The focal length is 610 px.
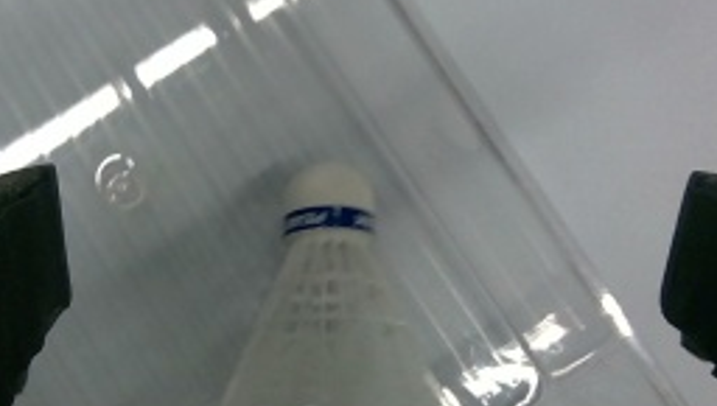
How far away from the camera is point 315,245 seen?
0.188 m

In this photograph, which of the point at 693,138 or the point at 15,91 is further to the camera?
the point at 693,138

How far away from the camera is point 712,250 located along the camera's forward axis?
0.276 ft

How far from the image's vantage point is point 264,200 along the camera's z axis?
0.614ft

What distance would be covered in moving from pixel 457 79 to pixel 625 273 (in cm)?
8.1

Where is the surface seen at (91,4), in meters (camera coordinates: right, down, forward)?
(-0.085, -0.063, 0.184)

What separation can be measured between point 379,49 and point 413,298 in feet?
0.261

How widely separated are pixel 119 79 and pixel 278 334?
94mm

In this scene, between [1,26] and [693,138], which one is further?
[693,138]

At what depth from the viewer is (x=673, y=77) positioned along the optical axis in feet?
0.677

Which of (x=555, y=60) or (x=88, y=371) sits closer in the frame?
(x=88, y=371)

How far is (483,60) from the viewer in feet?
0.652

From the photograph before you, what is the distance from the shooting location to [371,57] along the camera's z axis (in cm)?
19.4

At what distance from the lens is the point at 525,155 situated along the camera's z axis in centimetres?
19.9

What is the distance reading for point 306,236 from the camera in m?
0.187

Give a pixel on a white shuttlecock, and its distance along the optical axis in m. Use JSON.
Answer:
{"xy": [317, 337], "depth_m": 0.187}

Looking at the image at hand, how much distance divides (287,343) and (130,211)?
0.063 m

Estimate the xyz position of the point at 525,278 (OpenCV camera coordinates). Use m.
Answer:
(0.052, 0.023, 0.197)
